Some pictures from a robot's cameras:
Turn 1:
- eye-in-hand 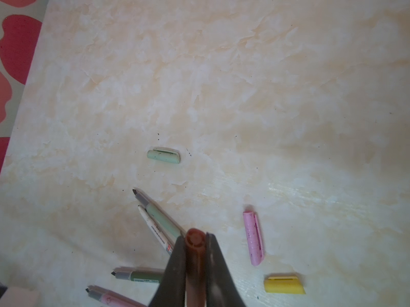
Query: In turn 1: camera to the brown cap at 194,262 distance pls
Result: 8.5 cm.
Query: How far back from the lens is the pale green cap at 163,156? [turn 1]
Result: 26.8 cm.
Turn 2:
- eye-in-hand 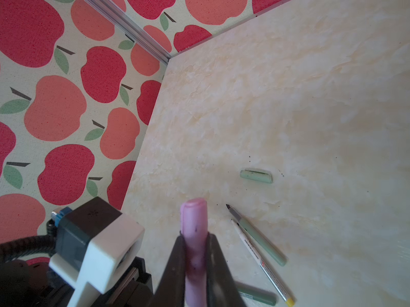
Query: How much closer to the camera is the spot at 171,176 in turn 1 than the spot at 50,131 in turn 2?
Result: 21.7 cm.
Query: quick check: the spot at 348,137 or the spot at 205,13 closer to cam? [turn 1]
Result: The spot at 348,137.
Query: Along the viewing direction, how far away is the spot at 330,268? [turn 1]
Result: 20.3 cm.
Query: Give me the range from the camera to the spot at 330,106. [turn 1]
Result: 21.9 cm.
